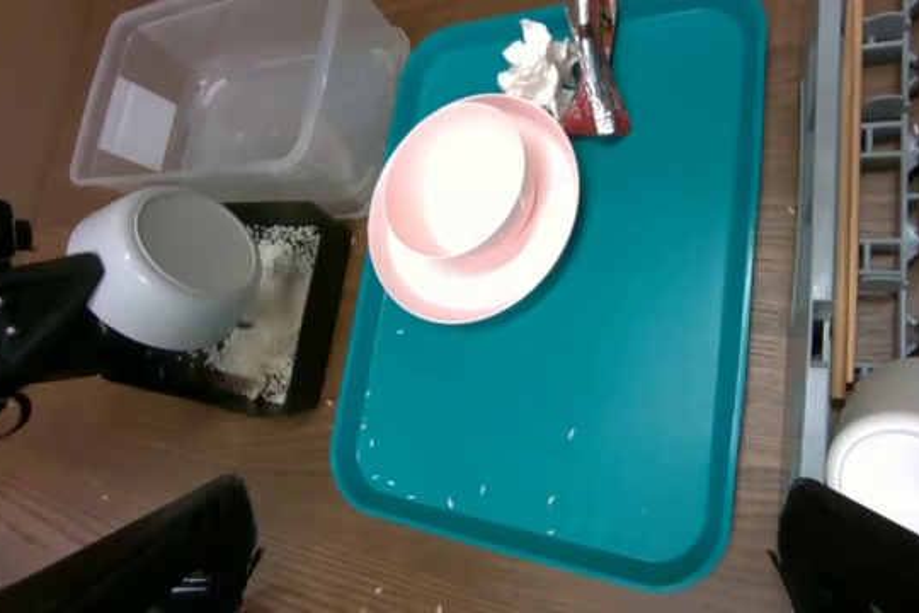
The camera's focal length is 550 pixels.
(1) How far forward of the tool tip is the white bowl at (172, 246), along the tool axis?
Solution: 26.5 centimetres more.
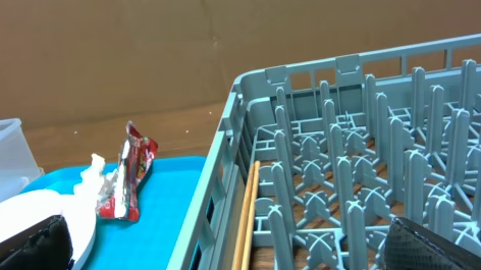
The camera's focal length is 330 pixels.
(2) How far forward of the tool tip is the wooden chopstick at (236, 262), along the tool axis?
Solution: 12.2 centimetres more.
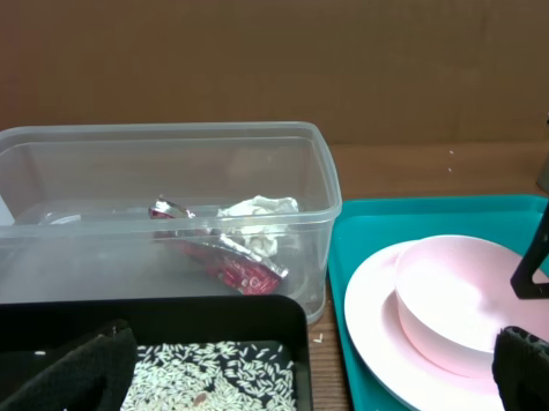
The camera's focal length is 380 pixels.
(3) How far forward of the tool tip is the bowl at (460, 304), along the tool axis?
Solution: 17.7 centimetres more.
